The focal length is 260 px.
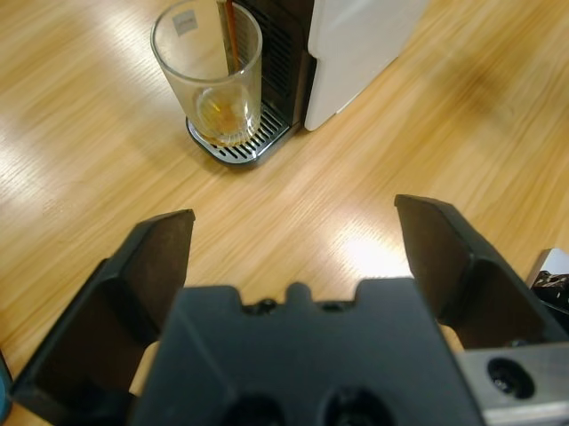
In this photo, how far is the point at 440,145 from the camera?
300 millimetres

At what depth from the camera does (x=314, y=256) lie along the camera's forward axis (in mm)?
256

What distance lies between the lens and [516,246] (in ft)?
0.91

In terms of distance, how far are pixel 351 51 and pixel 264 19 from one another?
2.93 inches

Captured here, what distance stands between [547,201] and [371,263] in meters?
0.23

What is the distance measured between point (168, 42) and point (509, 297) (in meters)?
0.24

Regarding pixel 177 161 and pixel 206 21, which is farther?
pixel 177 161

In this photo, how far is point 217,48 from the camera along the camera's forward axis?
0.734 feet

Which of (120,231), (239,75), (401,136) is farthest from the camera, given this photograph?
(401,136)

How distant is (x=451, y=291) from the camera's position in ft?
0.27

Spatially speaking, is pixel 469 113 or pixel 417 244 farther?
pixel 469 113

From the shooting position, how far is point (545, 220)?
0.952 ft

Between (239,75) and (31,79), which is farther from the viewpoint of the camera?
(31,79)

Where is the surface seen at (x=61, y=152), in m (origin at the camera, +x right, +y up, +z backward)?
(-0.224, 0.076, -0.255)

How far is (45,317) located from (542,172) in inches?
20.96

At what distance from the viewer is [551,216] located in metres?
0.29

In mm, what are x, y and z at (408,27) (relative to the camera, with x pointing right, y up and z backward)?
(123, 210, -271)

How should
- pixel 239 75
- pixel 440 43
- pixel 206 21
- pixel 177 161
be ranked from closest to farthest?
pixel 239 75, pixel 206 21, pixel 177 161, pixel 440 43

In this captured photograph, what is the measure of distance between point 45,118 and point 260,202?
0.23 meters

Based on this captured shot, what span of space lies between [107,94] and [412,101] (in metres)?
0.34

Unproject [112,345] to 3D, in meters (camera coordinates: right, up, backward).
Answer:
(-0.049, -0.032, -0.073)

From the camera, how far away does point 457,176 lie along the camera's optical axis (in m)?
0.29

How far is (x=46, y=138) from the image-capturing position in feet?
0.84
